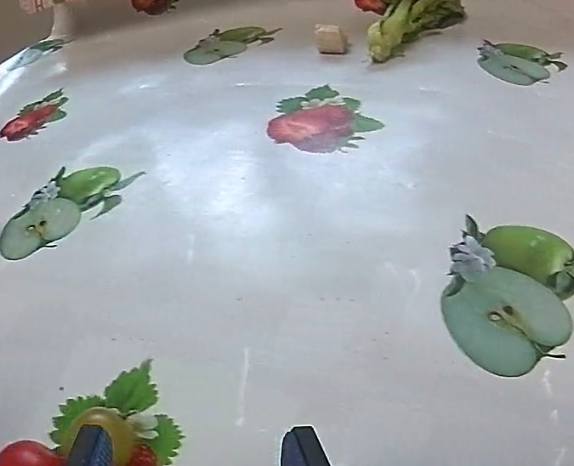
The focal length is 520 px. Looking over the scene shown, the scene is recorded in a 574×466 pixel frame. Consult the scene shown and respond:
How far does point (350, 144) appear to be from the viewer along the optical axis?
12.49 inches

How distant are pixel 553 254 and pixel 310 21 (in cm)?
35.9

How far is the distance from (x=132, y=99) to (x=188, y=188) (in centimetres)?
15.8

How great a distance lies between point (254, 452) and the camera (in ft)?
0.58

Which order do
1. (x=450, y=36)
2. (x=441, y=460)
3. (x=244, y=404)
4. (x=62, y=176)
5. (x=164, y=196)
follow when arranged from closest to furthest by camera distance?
(x=441, y=460) → (x=244, y=404) → (x=164, y=196) → (x=62, y=176) → (x=450, y=36)

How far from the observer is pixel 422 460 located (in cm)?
16.7

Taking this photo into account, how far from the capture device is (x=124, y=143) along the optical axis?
0.36m

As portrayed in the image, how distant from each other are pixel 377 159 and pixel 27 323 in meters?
0.21

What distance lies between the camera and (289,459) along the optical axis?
0.11 meters

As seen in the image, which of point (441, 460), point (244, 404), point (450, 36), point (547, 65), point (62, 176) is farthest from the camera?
point (450, 36)

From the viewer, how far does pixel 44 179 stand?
0.34 metres

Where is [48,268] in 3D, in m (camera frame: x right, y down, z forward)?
(-0.131, 0.018, 0.268)

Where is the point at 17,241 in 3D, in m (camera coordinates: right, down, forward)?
(-0.164, 0.002, 0.292)

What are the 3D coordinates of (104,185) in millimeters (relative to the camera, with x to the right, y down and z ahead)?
(-116, -32, 322)

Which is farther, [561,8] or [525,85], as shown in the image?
[561,8]

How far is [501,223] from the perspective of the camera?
0.25 m

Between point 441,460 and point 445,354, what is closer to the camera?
point 441,460

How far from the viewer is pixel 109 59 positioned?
0.51m

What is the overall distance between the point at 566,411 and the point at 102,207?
26.9 centimetres

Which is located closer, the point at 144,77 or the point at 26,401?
the point at 26,401

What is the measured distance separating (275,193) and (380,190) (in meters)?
0.06

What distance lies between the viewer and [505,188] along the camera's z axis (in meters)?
0.27

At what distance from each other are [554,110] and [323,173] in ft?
0.60
